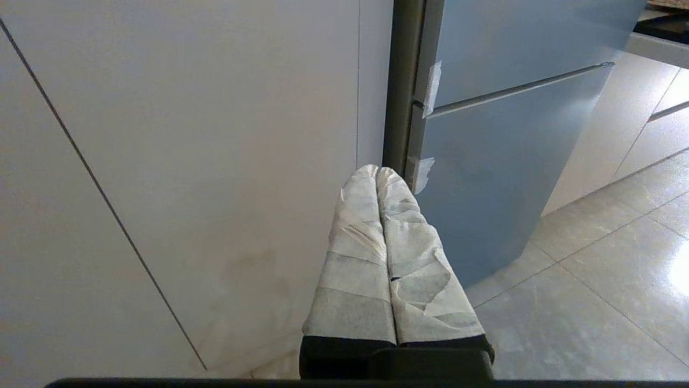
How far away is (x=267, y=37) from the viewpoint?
524mm

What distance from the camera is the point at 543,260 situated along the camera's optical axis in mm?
1356

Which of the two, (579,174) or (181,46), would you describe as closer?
(181,46)

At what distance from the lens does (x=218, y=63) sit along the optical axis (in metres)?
0.505

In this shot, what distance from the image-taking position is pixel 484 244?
3.724 ft

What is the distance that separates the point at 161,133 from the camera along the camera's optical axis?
51.2 cm

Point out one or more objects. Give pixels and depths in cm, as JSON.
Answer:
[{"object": "pale cabinet", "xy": [188, 134], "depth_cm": 53.5}]

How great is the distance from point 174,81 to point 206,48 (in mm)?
62

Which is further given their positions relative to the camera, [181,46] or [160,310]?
[160,310]

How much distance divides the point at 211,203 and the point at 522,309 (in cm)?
110.1

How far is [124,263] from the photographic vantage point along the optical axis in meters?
0.589

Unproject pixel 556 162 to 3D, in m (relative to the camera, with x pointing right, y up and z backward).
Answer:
(0.635, 0.100, -1.033)

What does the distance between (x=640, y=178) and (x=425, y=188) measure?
4.900 ft

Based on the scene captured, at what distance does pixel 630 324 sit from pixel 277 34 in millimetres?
1388

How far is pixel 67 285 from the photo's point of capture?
1.830 feet

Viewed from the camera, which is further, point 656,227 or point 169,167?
point 656,227

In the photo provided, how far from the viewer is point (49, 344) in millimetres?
599

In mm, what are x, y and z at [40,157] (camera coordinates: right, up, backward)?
(-365, 48, -445)
